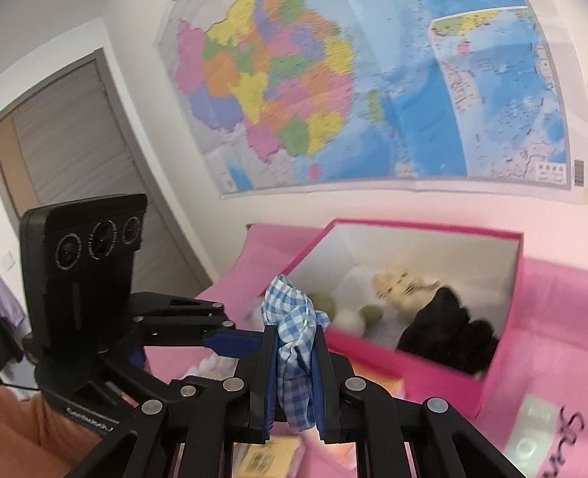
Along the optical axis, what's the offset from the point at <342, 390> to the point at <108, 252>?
Around 4.8 cm.
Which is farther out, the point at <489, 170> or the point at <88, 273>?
The point at <489, 170>.
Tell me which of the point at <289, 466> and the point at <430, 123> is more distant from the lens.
The point at <430, 123>.
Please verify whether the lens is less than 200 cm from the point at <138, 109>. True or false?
True.
